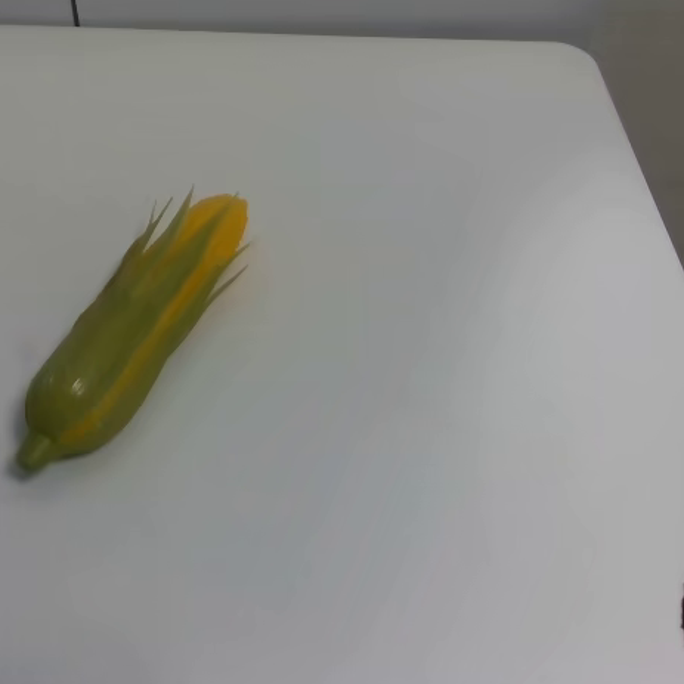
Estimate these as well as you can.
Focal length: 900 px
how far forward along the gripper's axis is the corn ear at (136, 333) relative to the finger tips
31.9 cm or so.
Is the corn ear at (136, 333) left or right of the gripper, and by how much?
It comes to 8.6 cm left.
